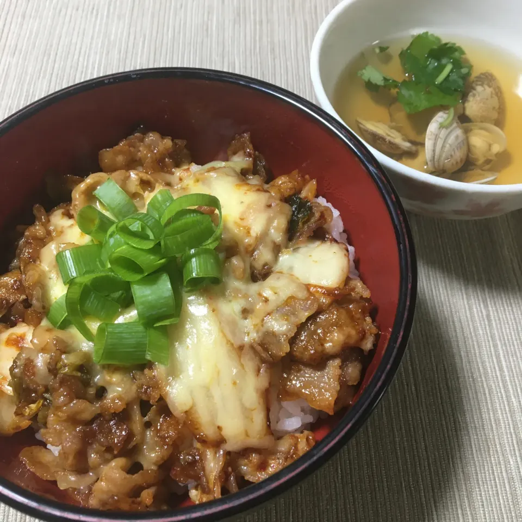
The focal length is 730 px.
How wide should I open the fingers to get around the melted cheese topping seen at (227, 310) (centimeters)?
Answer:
about 8.8 cm
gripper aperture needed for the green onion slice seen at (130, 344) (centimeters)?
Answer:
about 1.4 cm
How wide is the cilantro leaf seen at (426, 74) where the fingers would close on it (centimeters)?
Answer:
about 3.4 cm
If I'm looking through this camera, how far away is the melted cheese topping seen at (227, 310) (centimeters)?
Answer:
about 24.1 cm
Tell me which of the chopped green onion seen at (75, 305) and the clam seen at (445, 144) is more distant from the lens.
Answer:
the clam
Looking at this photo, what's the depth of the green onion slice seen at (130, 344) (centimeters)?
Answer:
about 23.4 cm
